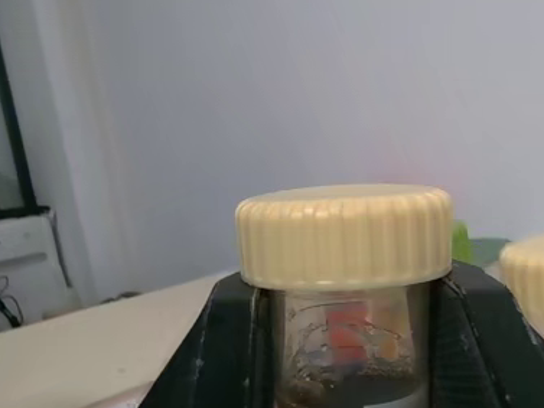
Query: Is the point at (336, 382) located more distant from the camera compared to the point at (344, 74)?
Result: no
Query: So how far away from us is the point at (224, 345) in this picture? Measure in cm. Roughly is fine.
Result: 7 cm
Query: What's the distance from my viewpoint to the point at (459, 273)? Measure in cm. Roughly is fine.
Result: 8 cm
Query: From where this photo was taken, how far away is the dark brown tube seen at (342, 387)? Measure in cm. Roughly is fine.
Result: 8 cm
